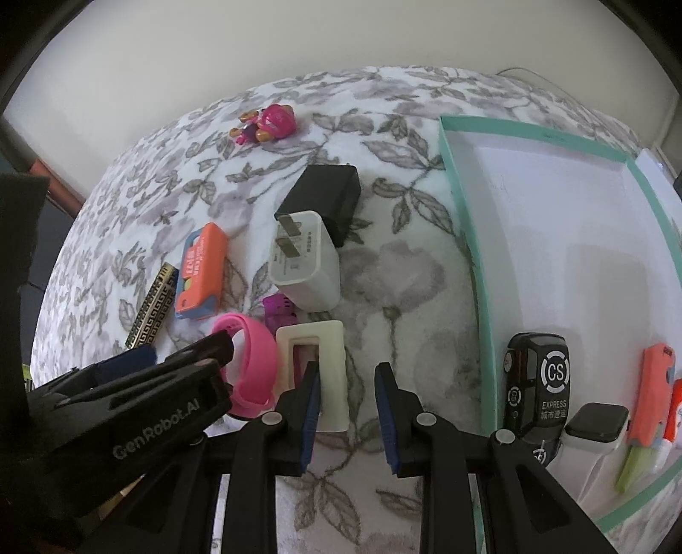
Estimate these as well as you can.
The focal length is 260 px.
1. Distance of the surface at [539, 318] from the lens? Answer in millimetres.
about 123 millimetres
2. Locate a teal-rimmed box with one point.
[554, 222]
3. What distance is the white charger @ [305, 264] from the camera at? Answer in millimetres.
about 122 millimetres
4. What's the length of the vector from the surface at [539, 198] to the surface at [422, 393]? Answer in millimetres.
about 167 millimetres
